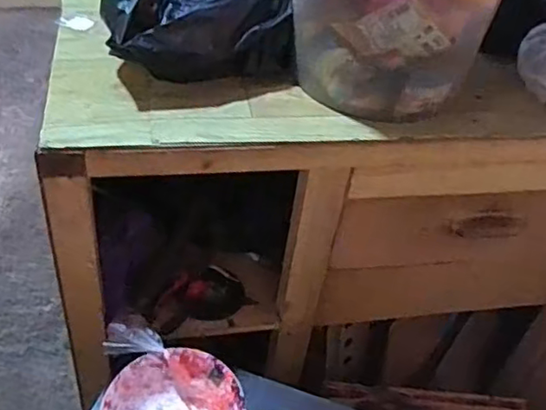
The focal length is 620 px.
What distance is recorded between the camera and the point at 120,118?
26.06 inches

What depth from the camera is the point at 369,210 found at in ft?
2.531

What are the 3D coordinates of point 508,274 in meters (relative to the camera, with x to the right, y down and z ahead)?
(0.383, 0.113, 1.011)

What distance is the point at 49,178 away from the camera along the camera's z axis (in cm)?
63.3

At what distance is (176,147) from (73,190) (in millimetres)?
120

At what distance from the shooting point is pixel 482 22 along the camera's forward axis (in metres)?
0.656

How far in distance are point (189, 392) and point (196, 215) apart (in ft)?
0.902

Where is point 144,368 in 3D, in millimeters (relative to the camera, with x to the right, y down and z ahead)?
(-151, 191, 726)

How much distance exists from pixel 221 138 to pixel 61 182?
0.172 m

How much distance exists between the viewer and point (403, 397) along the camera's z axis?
92.5 cm

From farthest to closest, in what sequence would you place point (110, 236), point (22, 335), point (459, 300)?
point (22, 335) > point (459, 300) > point (110, 236)

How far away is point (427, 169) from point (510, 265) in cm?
37.2

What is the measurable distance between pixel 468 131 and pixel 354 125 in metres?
0.138

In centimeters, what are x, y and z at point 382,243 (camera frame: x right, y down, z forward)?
(15.1, 5.3, 85.8)

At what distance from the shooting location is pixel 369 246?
853 mm

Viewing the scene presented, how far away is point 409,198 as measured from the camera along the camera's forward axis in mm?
777

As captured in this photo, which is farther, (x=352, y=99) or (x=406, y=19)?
(x=352, y=99)

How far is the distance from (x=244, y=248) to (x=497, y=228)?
360 millimetres

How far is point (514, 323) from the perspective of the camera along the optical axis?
1.235m

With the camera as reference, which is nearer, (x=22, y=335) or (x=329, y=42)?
(x=329, y=42)

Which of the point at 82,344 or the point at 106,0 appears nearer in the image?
the point at 106,0

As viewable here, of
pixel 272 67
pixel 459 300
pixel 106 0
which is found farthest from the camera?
pixel 459 300

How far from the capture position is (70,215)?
0.677m
